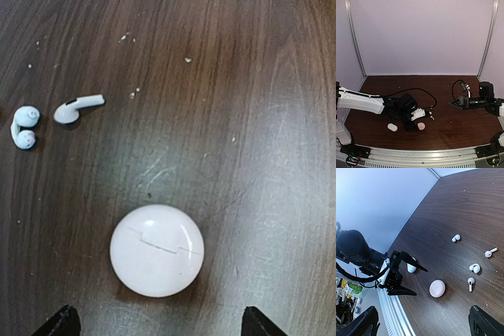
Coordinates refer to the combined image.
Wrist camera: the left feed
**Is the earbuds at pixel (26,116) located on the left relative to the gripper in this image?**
Yes

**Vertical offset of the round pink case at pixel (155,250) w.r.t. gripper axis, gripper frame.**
Up 0.8 centimetres

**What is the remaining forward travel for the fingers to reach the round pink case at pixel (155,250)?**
3.8 centimetres

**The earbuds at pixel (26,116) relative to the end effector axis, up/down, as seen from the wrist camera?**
Up 7.0 centimetres

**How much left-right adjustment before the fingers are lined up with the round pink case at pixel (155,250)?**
Left 0.2 centimetres

